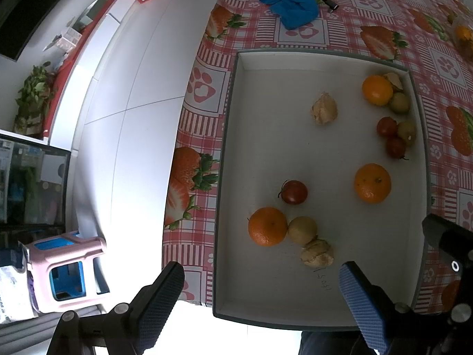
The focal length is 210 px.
Measured point to point, the red tomato near (294, 192) and the husked physalis near (317, 252) are 6 centimeters apart.
The segment joining the white tray near (266, 281) and the green fruit near (302, 230) has a length of 7 centimeters.
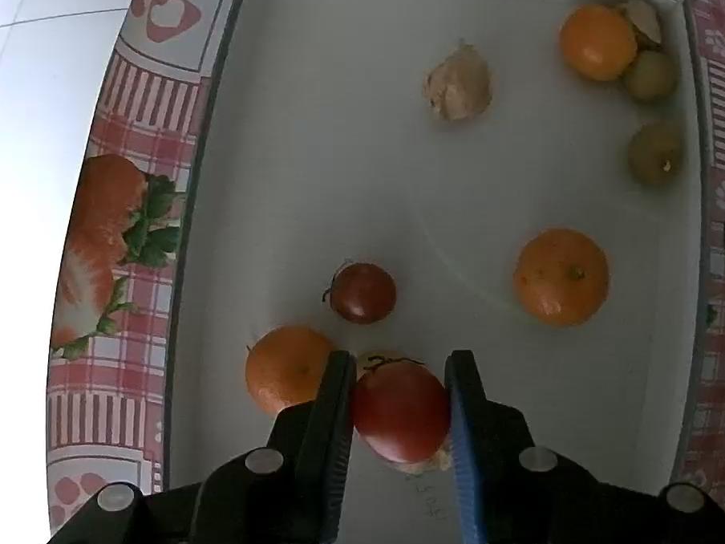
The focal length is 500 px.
Measured point to point, the dark red fruit near (362, 292) and the white tray near (242, 82) are 10 centimeters apart.
